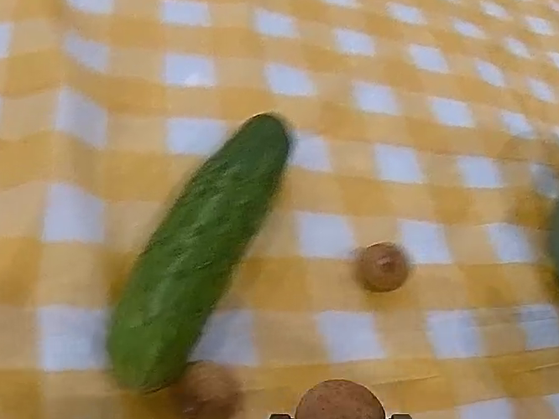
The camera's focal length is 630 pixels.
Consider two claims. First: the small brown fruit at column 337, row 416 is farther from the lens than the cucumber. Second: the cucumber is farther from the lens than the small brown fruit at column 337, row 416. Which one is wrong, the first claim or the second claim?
the first claim
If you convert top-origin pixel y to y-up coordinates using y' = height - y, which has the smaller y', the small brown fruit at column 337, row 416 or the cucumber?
the small brown fruit
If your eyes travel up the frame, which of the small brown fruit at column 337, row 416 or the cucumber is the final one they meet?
the cucumber
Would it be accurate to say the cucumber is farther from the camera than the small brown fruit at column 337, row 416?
yes
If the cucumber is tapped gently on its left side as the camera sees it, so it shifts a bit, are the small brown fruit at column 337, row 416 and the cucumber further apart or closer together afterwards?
closer together
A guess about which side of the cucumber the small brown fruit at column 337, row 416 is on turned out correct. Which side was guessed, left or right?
right
